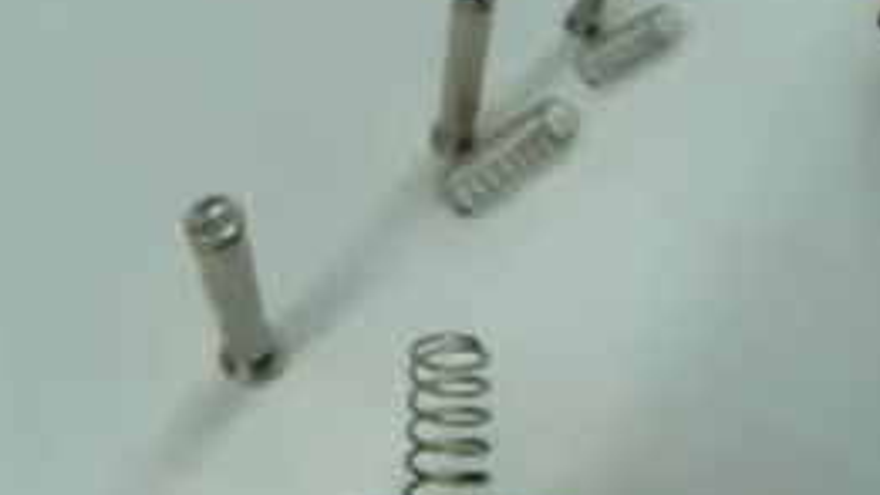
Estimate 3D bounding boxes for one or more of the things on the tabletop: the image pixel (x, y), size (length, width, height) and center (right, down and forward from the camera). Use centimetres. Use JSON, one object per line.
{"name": "metal pin", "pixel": [214, 227], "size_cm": [1.3, 1.0, 5.9], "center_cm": [-4.5, 1.4, 15.5]}

